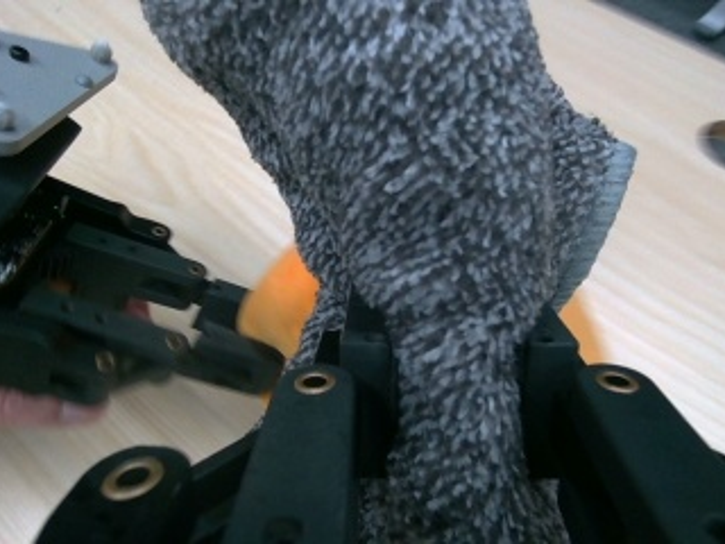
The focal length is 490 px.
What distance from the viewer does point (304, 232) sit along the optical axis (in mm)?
96

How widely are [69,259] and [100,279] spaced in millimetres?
13

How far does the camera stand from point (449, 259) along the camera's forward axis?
0.07m

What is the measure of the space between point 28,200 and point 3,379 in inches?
2.25

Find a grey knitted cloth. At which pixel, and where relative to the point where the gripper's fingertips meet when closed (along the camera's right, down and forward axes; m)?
[424,148], offset (-0.007, -0.024, -0.041)

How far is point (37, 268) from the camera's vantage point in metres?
0.17

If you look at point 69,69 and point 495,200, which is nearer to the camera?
point 495,200

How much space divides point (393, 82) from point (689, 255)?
286 mm

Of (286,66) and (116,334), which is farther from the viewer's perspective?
(116,334)

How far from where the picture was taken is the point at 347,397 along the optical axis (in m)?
0.07

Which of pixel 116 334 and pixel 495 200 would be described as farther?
pixel 116 334

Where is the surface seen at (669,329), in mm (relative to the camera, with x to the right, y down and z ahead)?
(168, 32, 259)

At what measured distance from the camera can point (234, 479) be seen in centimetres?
6.8

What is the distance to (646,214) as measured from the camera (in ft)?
0.97

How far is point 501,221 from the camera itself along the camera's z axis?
73mm

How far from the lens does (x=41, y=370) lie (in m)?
0.15

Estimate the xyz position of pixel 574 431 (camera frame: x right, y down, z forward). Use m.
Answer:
(0.030, 0.023, 0.068)

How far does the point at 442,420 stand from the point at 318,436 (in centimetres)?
2.2
